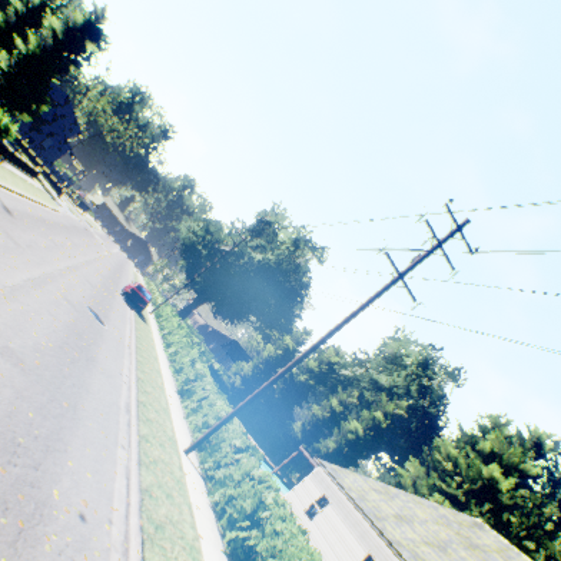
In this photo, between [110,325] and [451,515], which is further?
[451,515]

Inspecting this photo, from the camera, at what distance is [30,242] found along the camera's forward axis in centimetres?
1714

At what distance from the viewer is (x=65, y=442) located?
7.09m

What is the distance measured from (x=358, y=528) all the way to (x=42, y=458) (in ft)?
59.2

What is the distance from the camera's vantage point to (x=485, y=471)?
151ft

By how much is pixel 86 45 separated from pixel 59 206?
2116 cm

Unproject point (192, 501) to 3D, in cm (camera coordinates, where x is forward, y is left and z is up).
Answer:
(1048, 216, -546)

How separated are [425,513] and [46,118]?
71.8 metres

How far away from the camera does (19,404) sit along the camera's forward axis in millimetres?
6694

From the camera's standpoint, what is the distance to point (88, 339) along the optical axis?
13.8 m

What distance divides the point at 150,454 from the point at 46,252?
459 inches

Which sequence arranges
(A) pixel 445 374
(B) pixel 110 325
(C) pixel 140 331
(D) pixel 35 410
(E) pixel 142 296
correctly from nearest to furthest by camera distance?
(D) pixel 35 410 → (B) pixel 110 325 → (C) pixel 140 331 → (E) pixel 142 296 → (A) pixel 445 374

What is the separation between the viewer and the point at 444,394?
68.0 m

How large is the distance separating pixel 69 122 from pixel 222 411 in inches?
3049

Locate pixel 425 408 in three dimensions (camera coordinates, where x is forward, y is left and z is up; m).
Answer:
(67.43, -21.56, -19.49)

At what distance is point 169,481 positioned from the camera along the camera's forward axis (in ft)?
33.0

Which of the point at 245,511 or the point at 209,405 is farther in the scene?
the point at 209,405

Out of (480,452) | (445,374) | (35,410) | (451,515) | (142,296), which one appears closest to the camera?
(35,410)

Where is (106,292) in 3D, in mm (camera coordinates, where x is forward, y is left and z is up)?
(26313, 10164, -867)

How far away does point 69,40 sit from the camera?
1965 inches

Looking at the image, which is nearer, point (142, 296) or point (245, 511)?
point (245, 511)

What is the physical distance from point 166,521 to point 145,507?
680mm

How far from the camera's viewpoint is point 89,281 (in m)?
23.5
